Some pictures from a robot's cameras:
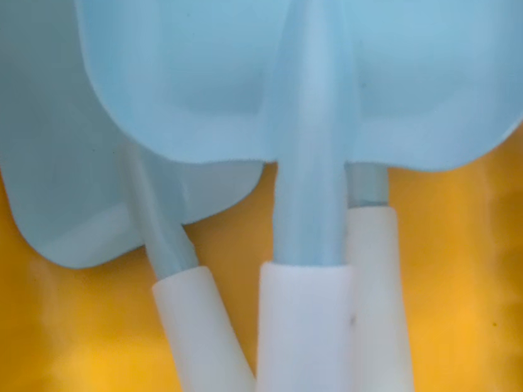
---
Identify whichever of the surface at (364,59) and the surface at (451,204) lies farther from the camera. The surface at (451,204).
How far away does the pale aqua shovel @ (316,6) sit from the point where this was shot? 86 millimeters.
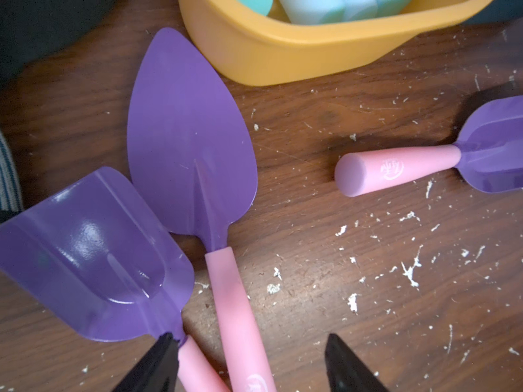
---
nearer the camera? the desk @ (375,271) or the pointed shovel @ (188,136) The pointed shovel.
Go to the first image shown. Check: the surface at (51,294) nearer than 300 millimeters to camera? Yes.
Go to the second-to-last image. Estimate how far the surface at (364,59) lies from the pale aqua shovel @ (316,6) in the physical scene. 14 millimeters.
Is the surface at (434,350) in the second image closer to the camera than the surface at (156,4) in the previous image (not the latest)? No.
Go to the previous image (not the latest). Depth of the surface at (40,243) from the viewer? 123 millimeters.
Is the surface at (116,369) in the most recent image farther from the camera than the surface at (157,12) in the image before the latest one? Yes.
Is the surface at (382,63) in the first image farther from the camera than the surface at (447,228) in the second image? No.
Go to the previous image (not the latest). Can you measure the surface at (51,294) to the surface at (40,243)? 16 millimeters.
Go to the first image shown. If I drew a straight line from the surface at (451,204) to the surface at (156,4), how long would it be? 94 millimeters.
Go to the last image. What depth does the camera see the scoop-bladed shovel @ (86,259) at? 106 millimeters.
